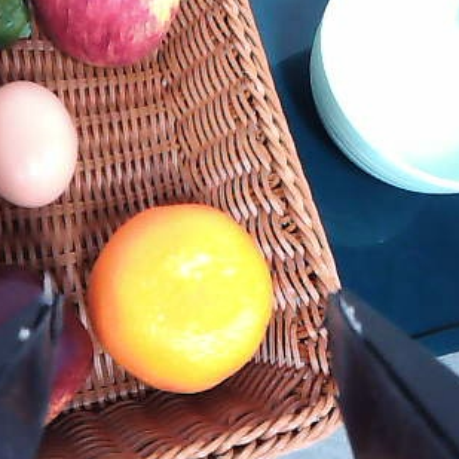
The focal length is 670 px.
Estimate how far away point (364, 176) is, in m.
0.40
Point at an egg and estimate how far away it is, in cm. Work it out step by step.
Location: (27, 143)
Edge pixels: (25, 82), (25, 207)
Size in the image = 207 - 82 = 125 px
Physical size ≈ 5.7 cm
Depth = focal length · physical size / size in the image = 670 · 5.7 / 125 = 30.6 cm
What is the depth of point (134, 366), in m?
0.27
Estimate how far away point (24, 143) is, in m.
0.29
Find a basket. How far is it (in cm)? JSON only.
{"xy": [183, 125], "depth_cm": 35.3}
